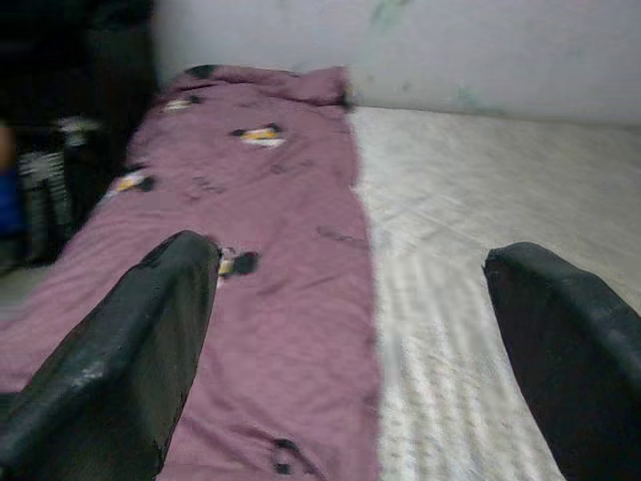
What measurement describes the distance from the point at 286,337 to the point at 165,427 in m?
0.468

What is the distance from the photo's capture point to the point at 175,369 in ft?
0.247

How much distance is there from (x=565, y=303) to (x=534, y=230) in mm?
829

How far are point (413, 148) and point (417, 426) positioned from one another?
75.6cm

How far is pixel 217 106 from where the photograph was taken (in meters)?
1.090

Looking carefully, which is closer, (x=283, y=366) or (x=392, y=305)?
(x=283, y=366)

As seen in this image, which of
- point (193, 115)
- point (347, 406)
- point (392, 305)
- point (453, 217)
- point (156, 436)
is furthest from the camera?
point (193, 115)

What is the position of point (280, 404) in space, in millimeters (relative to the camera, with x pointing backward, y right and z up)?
(-457, -44, -186)

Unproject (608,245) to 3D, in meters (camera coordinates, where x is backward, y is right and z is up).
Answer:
(-0.788, 0.559, -0.012)

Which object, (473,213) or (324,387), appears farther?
(473,213)

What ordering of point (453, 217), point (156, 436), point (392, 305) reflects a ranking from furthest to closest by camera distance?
point (453, 217)
point (392, 305)
point (156, 436)

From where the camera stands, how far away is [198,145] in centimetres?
92.5

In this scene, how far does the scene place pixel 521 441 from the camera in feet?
1.543

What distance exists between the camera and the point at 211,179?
0.830 m

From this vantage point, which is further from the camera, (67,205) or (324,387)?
(67,205)

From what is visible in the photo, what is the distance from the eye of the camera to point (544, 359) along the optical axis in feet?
0.255

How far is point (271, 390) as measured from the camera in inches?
18.54

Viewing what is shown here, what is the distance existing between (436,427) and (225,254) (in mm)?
393

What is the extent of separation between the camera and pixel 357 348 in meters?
0.523

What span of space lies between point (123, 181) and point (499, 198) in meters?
0.796

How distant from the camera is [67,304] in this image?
558 millimetres

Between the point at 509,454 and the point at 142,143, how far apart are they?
3.243 ft

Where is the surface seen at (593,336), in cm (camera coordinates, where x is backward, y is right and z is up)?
(-6.4, 4.3, -1.5)
